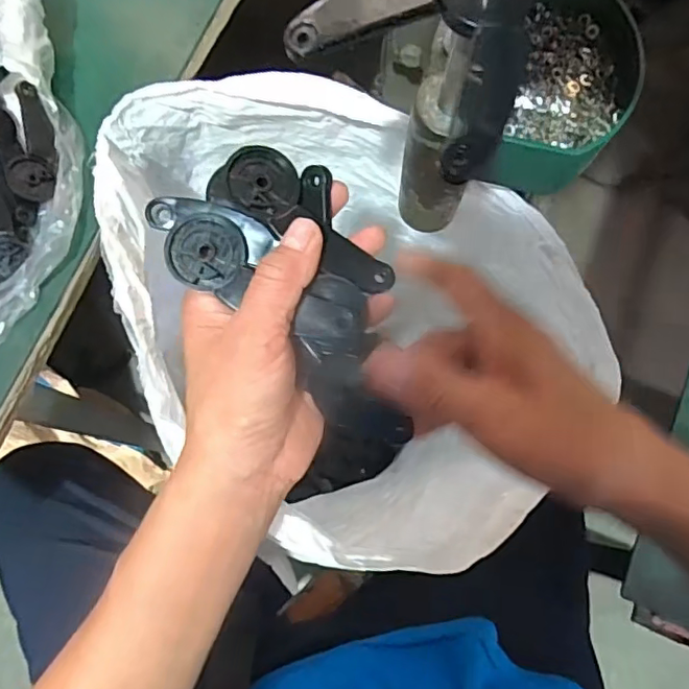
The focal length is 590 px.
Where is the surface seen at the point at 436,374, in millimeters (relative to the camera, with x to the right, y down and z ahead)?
(35, 11, 225)

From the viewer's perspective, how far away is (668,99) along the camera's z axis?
1088mm

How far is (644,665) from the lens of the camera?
3.847 feet

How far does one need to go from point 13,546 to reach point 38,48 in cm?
40.6

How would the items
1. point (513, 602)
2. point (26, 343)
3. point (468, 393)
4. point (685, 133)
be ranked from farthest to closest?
point (685, 133) → point (513, 602) → point (26, 343) → point (468, 393)

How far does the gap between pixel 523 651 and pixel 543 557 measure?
8.2 centimetres

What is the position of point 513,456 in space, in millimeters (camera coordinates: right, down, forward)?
(65, 43, 226)

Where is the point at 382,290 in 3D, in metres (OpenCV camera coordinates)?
(0.018, -0.025, 0.274)

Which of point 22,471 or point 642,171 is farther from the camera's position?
point 642,171

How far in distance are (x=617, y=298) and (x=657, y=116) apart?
1.133 ft

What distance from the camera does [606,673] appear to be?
1199 millimetres

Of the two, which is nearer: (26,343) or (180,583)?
(180,583)

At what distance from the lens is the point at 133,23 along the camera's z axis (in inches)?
17.92

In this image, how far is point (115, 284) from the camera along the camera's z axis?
0.38 metres

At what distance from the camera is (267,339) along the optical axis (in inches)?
9.48

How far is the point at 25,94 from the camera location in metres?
0.41

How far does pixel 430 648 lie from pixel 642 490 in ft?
0.78

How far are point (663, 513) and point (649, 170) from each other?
1.10 m

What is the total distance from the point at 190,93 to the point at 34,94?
0.11 metres

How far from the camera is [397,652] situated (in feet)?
1.29

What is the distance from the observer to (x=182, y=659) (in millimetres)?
262

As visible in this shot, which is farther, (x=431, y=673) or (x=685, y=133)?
(x=685, y=133)

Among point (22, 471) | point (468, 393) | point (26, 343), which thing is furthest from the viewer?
point (22, 471)
